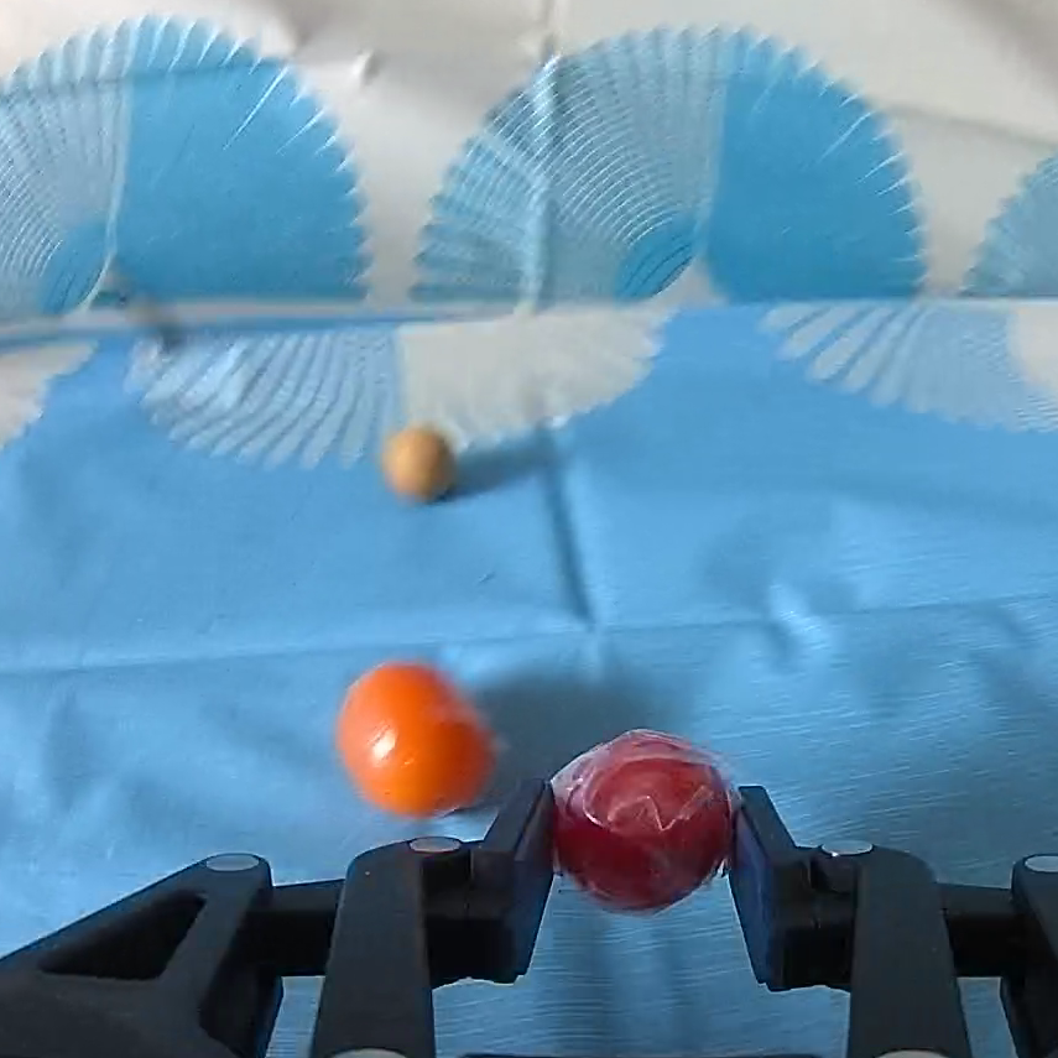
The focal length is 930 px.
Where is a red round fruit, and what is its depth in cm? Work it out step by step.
Pixel: (644, 823)
Edges: (641, 730), (645, 911)
Size in the image = √((645 - 641)² + (911 - 730)²) = 181 px
Real size ≈ 2.7 cm
Depth = focal length · real size / size in the image = 930 · 2.7 / 181 = 13.9 cm
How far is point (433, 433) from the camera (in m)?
0.313
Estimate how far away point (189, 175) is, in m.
0.384
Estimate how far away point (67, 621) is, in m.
0.260
